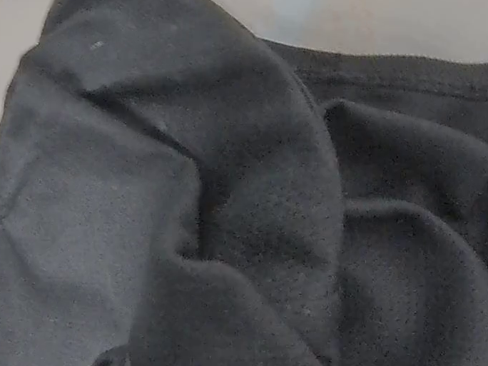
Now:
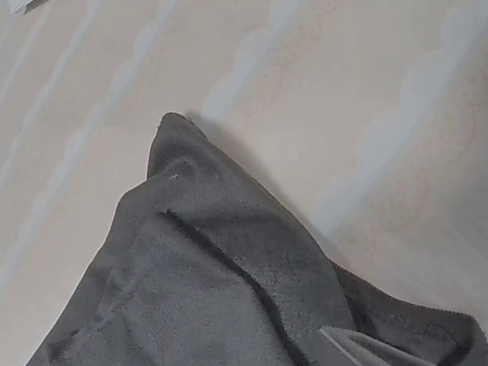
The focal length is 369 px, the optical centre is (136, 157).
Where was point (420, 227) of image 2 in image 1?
out of view
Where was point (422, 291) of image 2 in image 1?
[445, 51]
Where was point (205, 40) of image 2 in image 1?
out of view
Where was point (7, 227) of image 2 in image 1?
out of view
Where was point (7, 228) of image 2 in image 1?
out of view
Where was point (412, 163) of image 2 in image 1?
out of view
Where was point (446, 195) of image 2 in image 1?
out of view
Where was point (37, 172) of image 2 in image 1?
out of view
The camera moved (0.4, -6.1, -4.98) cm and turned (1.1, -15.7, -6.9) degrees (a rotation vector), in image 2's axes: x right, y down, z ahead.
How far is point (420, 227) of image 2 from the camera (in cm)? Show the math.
Match in image 1: out of view, so can't triangulate
Depth by eye ≈ 10.8 cm
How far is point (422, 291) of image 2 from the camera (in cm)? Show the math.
Match in image 1: (445, 51)
Lens distortion: too large to triangulate
Depth by eye ≈ 10.2 cm
